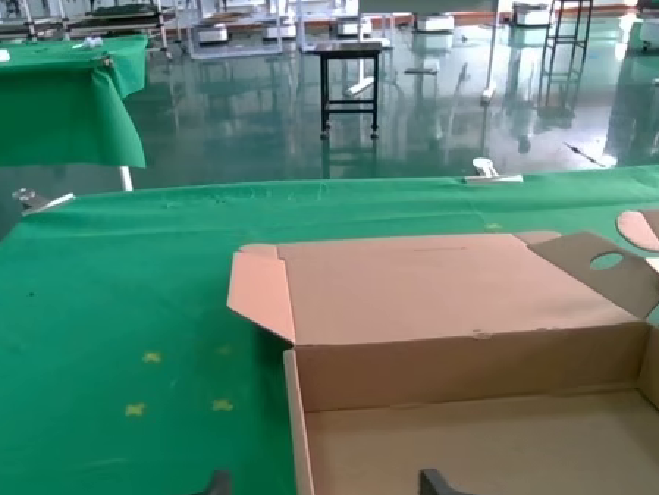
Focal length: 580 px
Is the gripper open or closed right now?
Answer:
The gripper looks open, with its two dark tips apart at the bottom of the view.
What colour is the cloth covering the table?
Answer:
Green
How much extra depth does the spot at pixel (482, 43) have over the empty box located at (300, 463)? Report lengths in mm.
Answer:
4941 mm.
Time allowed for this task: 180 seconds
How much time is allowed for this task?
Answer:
The time allowed is 180 seconds.
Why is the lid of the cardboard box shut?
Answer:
It isn't shut; the lid is open.
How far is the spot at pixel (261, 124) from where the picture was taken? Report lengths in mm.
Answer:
3559 mm.
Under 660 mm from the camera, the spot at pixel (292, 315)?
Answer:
Yes.
